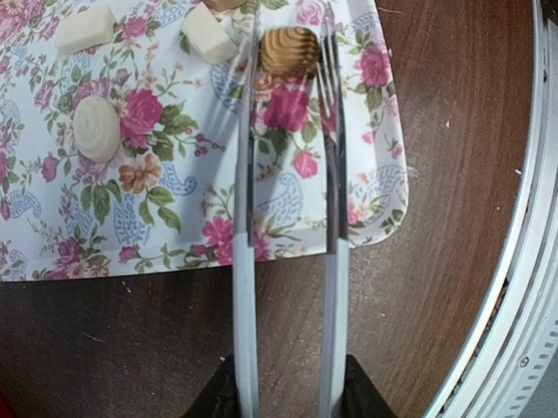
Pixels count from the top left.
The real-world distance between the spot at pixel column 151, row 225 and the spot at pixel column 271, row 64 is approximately 10.1 cm.
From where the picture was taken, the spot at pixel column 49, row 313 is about 14.8 cm away.
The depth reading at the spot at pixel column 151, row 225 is 14.5 cm.
